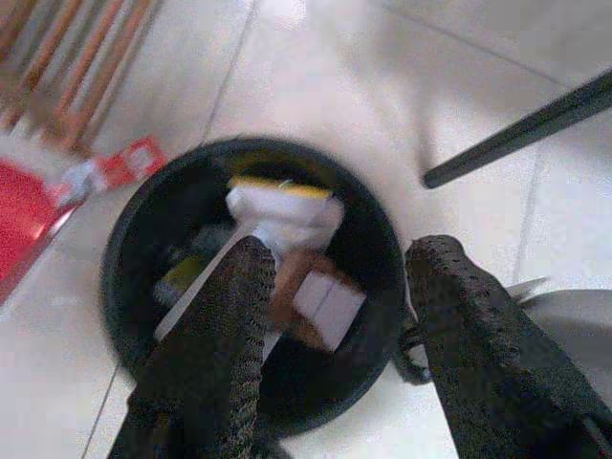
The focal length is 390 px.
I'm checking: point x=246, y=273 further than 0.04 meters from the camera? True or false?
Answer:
true
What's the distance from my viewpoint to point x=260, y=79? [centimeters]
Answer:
63.8
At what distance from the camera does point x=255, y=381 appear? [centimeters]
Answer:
7.2
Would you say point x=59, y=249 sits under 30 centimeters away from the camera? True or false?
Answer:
false
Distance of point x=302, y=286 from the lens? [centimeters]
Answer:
44.4
